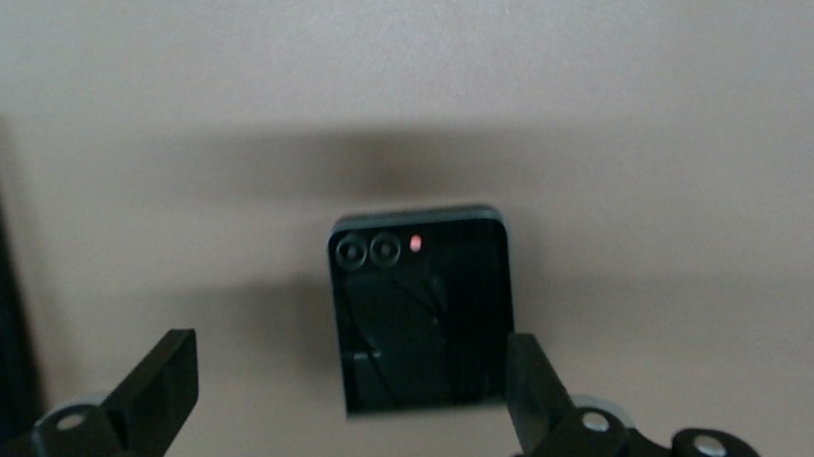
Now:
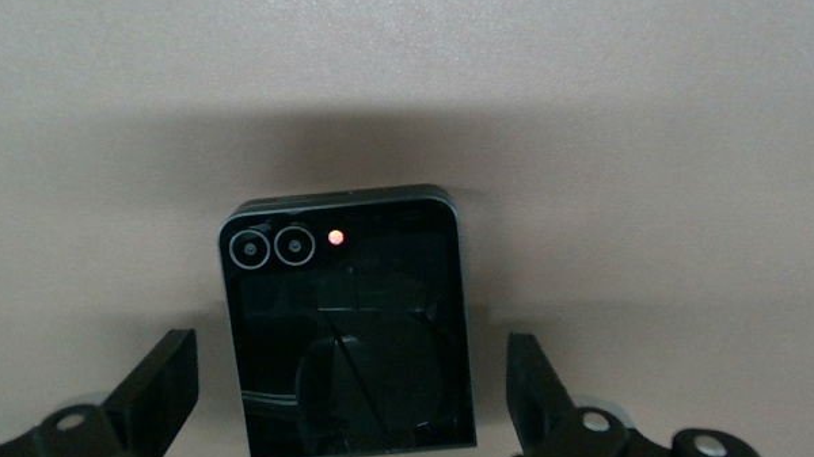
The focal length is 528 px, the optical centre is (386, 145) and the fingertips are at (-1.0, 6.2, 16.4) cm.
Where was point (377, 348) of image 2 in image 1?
[444, 326]
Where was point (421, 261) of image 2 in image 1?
[479, 262]
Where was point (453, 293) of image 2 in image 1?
[503, 286]
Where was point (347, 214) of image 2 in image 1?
[424, 228]
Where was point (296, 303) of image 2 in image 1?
[385, 291]
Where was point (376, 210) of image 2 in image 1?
[446, 225]
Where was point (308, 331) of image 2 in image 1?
[394, 313]
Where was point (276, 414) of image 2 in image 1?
[369, 378]
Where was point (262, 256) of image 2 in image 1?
[360, 259]
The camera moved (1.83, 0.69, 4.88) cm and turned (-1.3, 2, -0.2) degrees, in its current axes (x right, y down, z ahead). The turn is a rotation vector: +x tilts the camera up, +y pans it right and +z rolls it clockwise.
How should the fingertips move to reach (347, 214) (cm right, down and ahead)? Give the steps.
In image 1: (424, 228)
Lens distortion: small
With the camera's turn undone = (424, 228) rotated by (1.3, -2, 0.2) degrees = (405, 216)
Parallax in x = 405 - 347 = 58 px
Pixels from centre = 405 - 386 = 19 px
Depth = (focal length * move right - pixels from centre * move ahead) / parallax = (528 * 1.83 - 19 * 4.88) / 58 = (966.24 - 92.72) / 58 = 873.52 / 58 = 15.1 cm
Right of the camera = (x - centre x) * depth / focal length = (347 - 386) * 15.1 / 528 = -1.1 cm
Down from the camera = (y - centre y) * depth / focal length = (214 - 145) * 15.1 / 528 = 2.0 cm
From the fingertips = (right, down, depth) - fingertips = (-1.1, 2.0, 15.1) - (-1.0, 6.2, 16.4) = (-0.1, -4.2, -1.3) cm
Between the fingers? no
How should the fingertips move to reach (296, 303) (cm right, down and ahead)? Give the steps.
In image 1: (385, 291)
Lens distortion: small
With the camera's turn undone = (385, 291) rotated by (1.3, -2, 0.2) degrees = (366, 278)
Parallax in x = 366 - 296 = 70 px
Pixels from centre = 366 - 386 = -20 px
Depth = (focal length * move right - pixels from centre * move ahead) / parallax = (528 * 1.83 - (-20) * 4.88) / 70 = (966.24 - (-97.6)) / 70 = 1063.84 / 70 = 15.2 cm
Right of the camera = (x - centre x) * depth / focal length = (296 - 386) * 15.2 / 528 = -2.6 cm
Down from the camera = (y - centre y) * depth / focal length = (303 - 145) * 15.2 / 528 = 4.5 cm
From the fingertips = (right, down, depth) - fingertips = (-2.6, 4.5, 15.2) - (-1.0, 6.2, 16.4) = (-1.6, -1.7, -1.2) cm
Between the fingers? no
